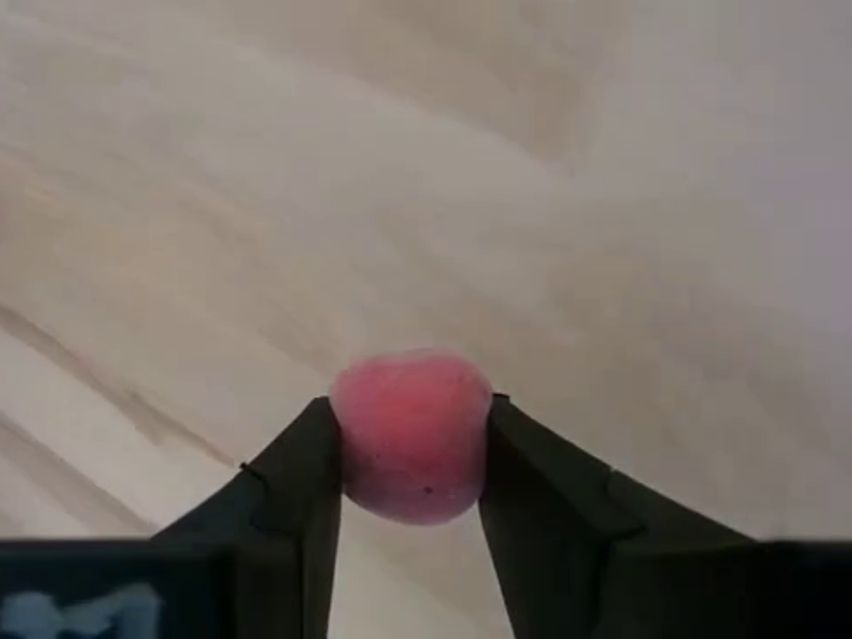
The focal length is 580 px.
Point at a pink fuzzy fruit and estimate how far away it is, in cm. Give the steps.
Location: (412, 396)
Endpoints: (410, 352), (410, 522)
Size in pixels = 522 − 352 = 170 px
True size ≈ 2.8 cm
Distance = focal length × true size ÷ size in pixels = 580 × 2.8 ÷ 170 = 9.6 cm
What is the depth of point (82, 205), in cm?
23.8
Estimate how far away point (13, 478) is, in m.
0.274
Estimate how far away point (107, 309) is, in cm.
23.9
